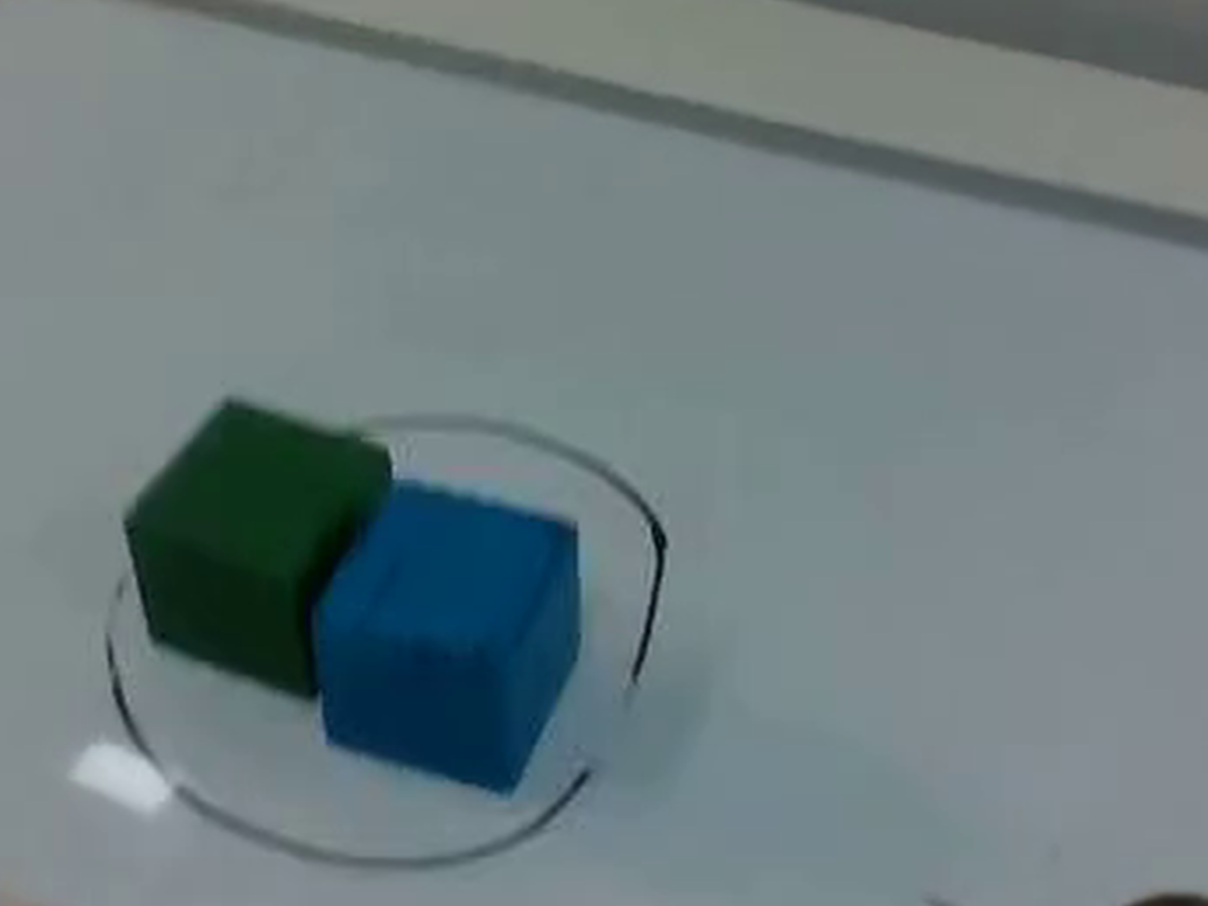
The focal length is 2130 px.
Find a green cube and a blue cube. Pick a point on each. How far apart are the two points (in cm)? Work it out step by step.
Green cube: pixel (239, 533), depth ≈ 50.7 cm
Blue cube: pixel (449, 610), depth ≈ 48.0 cm
Gap in the image plane ≈ 5.3 cm
Depth gap = 50.7 - 48.0 = 2.7 cm
Total distance = √(gap in the image plane² + depth gap²) = √(5.3² + 2.7²) = 5.9 cm
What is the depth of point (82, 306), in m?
0.66
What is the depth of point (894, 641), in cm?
53.2
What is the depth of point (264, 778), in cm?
51.3
